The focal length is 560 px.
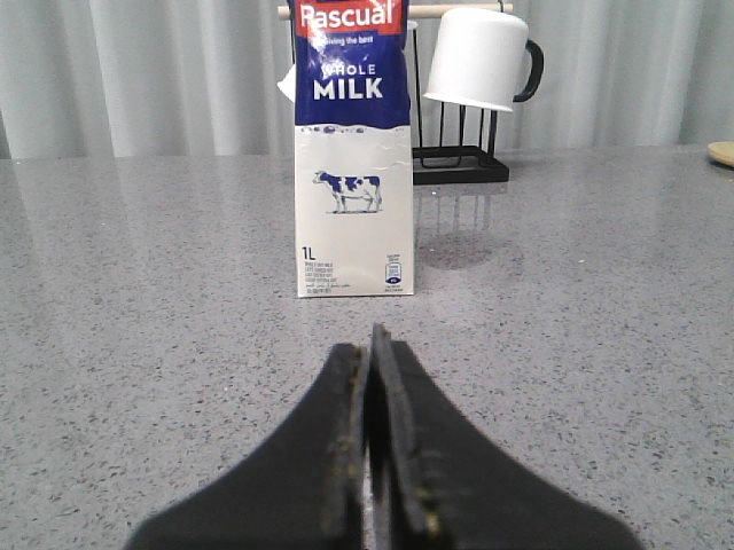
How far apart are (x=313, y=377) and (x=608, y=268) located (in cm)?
23.3

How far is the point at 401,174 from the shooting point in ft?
1.057

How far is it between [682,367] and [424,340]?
12.8cm

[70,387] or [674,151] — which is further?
[674,151]

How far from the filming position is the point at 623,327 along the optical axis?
32.0 cm

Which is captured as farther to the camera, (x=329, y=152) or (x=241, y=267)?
(x=241, y=267)

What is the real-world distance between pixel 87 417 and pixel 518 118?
0.684 meters

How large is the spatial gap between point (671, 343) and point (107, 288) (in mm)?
345

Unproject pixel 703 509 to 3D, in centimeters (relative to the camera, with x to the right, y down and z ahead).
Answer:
(11.9, 9.2, 20.0)

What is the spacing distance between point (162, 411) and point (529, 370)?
176 mm

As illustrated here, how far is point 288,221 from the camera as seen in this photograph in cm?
50.0

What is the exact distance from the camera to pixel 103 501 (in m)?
0.208

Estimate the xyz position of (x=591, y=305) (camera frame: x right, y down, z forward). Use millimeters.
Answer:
(136, 34, 345)

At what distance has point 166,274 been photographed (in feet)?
1.306

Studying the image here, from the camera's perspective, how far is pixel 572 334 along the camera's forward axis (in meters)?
0.314

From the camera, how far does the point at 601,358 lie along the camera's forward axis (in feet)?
0.955

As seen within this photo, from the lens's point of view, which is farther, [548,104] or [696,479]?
[548,104]

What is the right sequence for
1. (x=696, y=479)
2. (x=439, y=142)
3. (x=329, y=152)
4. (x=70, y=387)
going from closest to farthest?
(x=696, y=479) < (x=70, y=387) < (x=329, y=152) < (x=439, y=142)

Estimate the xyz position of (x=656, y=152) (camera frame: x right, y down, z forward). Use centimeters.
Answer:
(37.3, -12.5, 73.2)

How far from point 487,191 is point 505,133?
0.246m

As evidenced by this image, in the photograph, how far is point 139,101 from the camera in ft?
2.435

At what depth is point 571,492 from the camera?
0.209m

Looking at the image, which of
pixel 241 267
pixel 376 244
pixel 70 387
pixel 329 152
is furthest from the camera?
pixel 241 267
